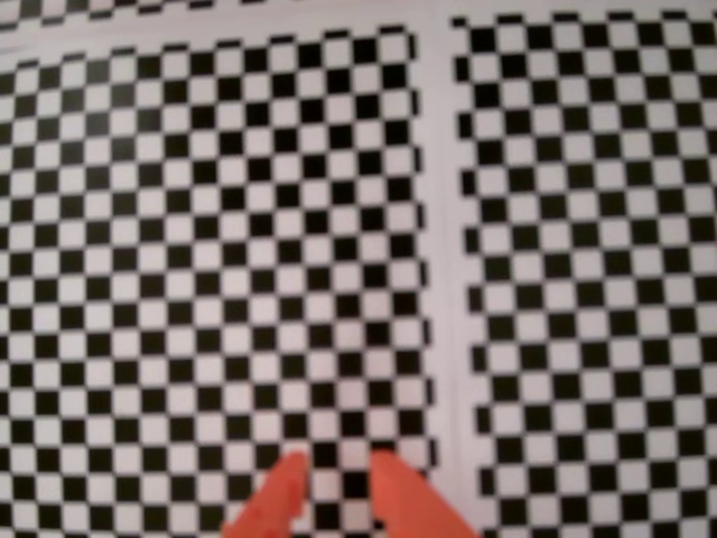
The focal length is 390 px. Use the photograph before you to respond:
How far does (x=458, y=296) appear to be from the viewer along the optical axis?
85 mm

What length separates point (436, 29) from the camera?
3.36 inches

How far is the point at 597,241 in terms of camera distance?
8.5 cm

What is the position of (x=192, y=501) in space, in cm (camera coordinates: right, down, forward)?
(-3.6, 5.0, 8.6)

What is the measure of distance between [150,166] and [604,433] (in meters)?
0.115

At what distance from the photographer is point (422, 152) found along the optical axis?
8.6cm

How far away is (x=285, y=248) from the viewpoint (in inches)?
3.40

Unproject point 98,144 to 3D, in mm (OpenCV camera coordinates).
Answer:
(-58, -29, 87)

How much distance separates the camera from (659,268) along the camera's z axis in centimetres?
8.4

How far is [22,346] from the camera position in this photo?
86mm

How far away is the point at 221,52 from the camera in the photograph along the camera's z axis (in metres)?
0.087

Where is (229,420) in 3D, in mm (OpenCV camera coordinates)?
(-28, 32, 86)

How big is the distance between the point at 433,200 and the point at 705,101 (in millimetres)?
65

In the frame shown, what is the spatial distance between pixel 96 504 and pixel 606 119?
14.1cm

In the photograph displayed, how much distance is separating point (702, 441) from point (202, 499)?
0.111 m

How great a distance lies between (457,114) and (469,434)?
0.229 ft

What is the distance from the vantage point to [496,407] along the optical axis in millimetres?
85
